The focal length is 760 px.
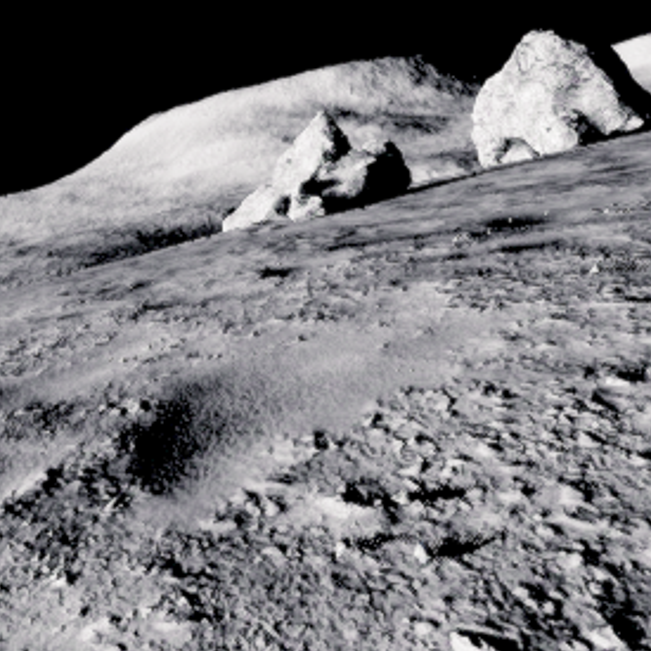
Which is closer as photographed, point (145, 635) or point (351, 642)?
point (351, 642)

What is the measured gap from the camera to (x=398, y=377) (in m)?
2.59

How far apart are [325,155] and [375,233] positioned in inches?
1080

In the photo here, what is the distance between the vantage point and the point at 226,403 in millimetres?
2739

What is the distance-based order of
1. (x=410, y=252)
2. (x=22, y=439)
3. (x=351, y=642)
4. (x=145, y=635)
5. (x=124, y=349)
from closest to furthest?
1. (x=351, y=642)
2. (x=145, y=635)
3. (x=22, y=439)
4. (x=124, y=349)
5. (x=410, y=252)

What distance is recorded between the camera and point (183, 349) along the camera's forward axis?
3.94m

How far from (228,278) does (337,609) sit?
5.56 meters

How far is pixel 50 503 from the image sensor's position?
2192 millimetres

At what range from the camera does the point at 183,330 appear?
454cm

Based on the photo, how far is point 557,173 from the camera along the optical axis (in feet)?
36.3

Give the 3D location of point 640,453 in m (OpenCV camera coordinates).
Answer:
(0.66, 0.25, 1.76)

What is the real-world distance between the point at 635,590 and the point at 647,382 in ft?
2.90

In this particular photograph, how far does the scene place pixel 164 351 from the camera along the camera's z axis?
3996 millimetres

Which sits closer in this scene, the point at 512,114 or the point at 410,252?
the point at 410,252

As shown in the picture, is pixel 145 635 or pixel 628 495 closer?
pixel 145 635

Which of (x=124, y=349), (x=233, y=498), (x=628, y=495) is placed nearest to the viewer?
(x=628, y=495)

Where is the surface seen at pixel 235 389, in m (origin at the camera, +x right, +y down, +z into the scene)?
(-0.35, 0.22, 2.90)

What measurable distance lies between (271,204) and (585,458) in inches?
1280

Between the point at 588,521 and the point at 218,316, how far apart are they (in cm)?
344

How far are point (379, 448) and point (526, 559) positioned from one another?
0.64 metres

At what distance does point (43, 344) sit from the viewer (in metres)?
5.36

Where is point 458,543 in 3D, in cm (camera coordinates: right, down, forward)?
(24, 40, 157)

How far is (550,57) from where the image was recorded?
30.6 m
